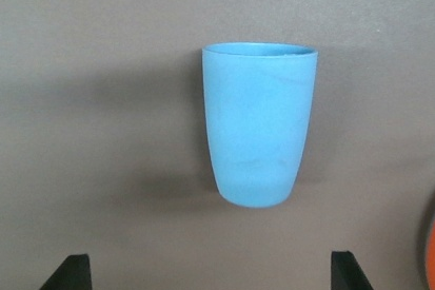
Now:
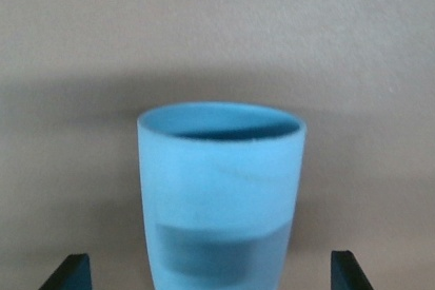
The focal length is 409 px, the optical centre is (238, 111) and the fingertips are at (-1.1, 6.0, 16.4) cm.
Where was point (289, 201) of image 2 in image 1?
[308, 100]
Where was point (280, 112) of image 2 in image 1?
[299, 46]
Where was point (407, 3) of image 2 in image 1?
out of view
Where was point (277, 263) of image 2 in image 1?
[300, 143]
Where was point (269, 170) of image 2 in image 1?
[294, 75]
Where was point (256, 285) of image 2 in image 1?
[286, 156]
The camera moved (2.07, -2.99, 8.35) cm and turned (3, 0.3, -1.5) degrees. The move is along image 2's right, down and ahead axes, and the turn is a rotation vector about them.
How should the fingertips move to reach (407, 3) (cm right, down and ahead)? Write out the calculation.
In image 1: out of view, so can't triangulate
Depth ≈ 21.6 cm
Right of the camera = (x - centre x) · depth / focal length = (407 - 238) · 21.6 / 409 = 8.9 cm
Down from the camera = (y - centre y) · depth / focal length = (3 - 111) · 21.6 / 409 = -5.7 cm
Offset = (right, down, depth) - fingertips = (8.9, -5.7, 21.6) - (-1.1, 6.0, 16.4) = (10.0, -11.7, 5.2) cm
If I closed now, would that point be between the fingertips? no
